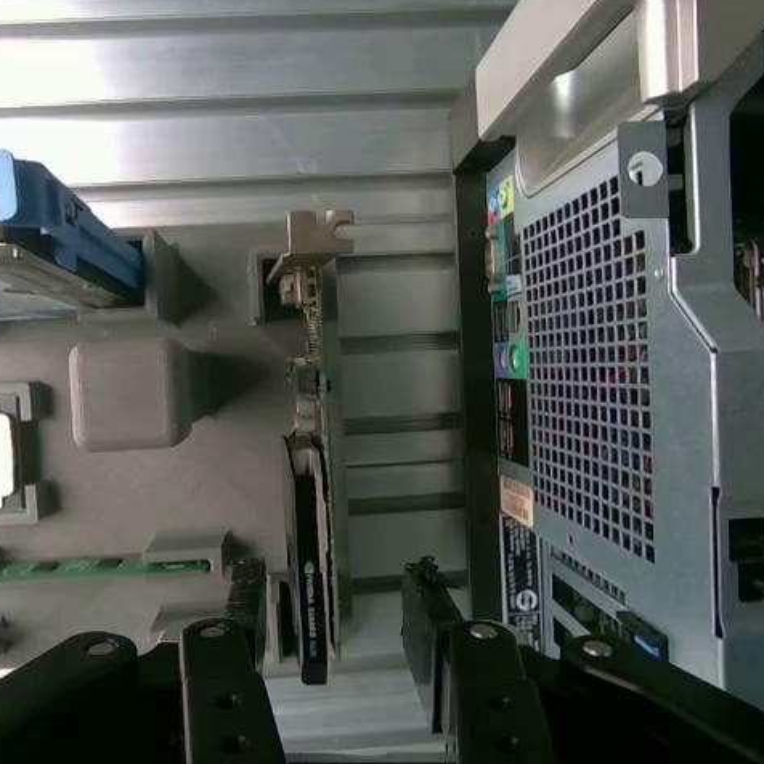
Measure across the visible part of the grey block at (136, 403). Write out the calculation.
Physical size ≈ 2.8 cm
Opposite edges: (134, 339), (139, 448)
Size in pixels = √((139 - 134)² + (448 - 339)²) = 109 px
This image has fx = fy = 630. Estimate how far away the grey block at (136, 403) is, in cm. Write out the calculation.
Depth = focal length × physical size / size in pixels = 630 × 2.8 / 109 = 16.2 cm
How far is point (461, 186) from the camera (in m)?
0.291
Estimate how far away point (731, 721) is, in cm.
7.8
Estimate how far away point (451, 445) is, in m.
0.312
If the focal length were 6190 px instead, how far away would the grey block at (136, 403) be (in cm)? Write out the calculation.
Depth = focal length × physical size / size in pixels = 6190 × 2.8 / 109 = 159.0 cm
